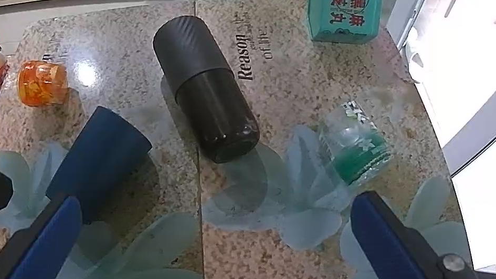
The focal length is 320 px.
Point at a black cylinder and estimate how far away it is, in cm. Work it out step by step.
Position in the image: (198, 73)
Opposite edges: (176, 102), (233, 74)
Size in pixels = √((233 − 176)² + (102 − 74)²) = 64 px
Real size ≈ 6.9 cm
Distance = focal length × real size / size in pixels = 320 × 6.9 / 64 = 34.5 cm
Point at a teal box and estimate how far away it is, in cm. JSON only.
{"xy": [344, 4], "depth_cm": 39.6}
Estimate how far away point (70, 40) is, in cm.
49.1
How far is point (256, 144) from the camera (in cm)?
37.5
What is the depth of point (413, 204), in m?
0.320
